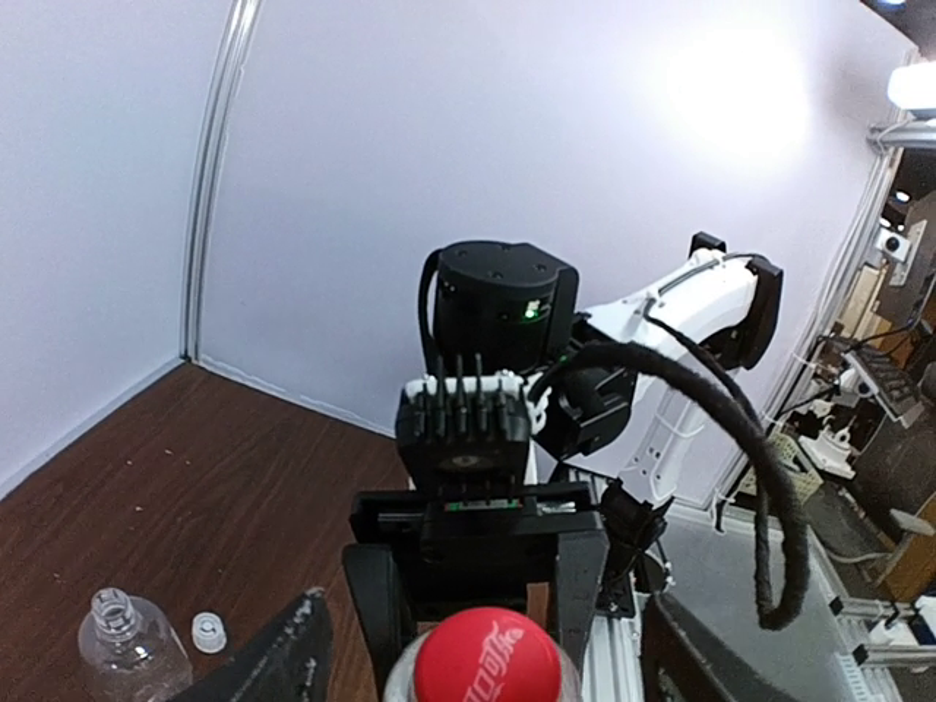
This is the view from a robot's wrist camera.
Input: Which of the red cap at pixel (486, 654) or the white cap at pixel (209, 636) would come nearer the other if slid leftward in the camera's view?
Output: the red cap
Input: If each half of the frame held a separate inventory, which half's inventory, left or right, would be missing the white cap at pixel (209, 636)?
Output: right
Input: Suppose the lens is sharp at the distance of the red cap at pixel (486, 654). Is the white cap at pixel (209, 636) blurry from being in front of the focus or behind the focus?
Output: behind the focus
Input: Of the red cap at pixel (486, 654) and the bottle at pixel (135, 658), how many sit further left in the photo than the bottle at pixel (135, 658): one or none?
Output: none
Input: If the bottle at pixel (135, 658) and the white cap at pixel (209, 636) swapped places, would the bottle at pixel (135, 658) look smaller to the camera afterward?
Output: yes
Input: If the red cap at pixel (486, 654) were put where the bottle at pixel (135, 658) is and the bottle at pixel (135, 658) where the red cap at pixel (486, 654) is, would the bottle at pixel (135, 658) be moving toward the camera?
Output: yes
